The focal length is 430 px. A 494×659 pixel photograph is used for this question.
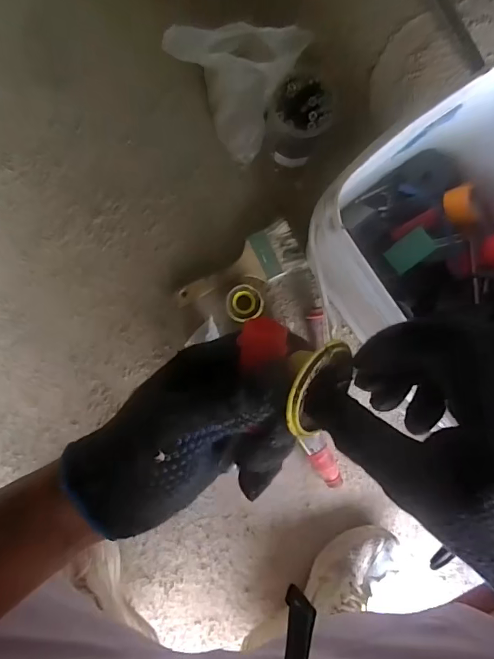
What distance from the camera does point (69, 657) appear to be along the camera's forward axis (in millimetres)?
339

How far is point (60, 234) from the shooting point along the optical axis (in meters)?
0.620

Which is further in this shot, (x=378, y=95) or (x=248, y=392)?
(x=378, y=95)

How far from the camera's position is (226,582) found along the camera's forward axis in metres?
0.648

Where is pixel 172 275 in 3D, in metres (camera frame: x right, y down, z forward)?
(-0.109, -0.079, 0.631)

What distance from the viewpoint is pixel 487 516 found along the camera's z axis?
7.61 inches

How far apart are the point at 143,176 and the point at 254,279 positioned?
0.724 ft

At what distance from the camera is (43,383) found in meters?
0.635

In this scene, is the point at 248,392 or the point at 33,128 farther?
the point at 33,128

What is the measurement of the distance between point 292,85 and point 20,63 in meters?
0.387

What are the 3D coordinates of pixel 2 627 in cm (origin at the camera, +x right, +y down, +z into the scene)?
(-17.4, 21.2, 30.8)

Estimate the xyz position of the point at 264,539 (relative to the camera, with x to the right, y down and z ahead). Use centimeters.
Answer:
(2.7, 31.7, 65.4)

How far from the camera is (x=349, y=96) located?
62.6 cm

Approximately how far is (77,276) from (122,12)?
360 millimetres

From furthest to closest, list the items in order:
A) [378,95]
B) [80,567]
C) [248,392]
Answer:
[378,95] → [80,567] → [248,392]

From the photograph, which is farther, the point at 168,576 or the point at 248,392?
the point at 168,576

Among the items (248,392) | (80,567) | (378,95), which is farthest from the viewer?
(378,95)

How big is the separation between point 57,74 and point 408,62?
500 mm

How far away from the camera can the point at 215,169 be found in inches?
24.60

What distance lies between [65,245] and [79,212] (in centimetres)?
5.2

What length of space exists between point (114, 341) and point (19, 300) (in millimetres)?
148

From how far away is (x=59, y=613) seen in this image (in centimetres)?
34.5

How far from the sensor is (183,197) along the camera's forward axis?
0.633m
